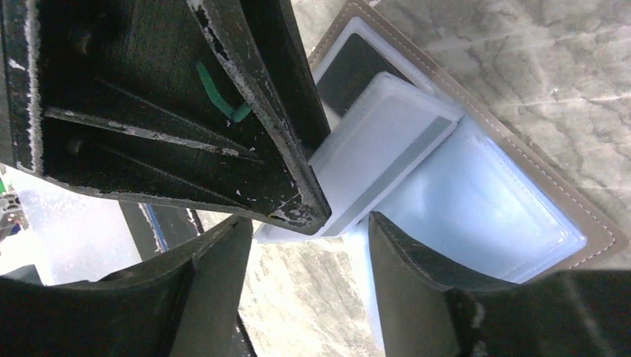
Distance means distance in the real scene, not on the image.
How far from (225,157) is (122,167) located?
0.095 feet

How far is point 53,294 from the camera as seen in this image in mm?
41

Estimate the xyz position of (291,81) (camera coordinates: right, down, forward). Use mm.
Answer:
(-11, -35, 118)

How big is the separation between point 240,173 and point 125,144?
0.033m

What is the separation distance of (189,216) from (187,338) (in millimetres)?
231

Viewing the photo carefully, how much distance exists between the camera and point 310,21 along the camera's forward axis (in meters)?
0.182

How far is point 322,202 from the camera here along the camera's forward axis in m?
0.102

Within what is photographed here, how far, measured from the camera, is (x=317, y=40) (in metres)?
0.181

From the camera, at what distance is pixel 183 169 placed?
0.309 feet

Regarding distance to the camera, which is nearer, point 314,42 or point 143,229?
point 314,42

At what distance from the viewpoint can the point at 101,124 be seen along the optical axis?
7.4 cm

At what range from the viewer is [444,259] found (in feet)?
0.291

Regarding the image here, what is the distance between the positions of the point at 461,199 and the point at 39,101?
147mm

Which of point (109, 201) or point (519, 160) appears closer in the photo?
point (519, 160)

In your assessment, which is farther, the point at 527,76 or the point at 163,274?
the point at 527,76

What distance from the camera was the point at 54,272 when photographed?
554 mm

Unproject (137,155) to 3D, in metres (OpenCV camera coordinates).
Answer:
(-0.052, -0.006, 0.090)
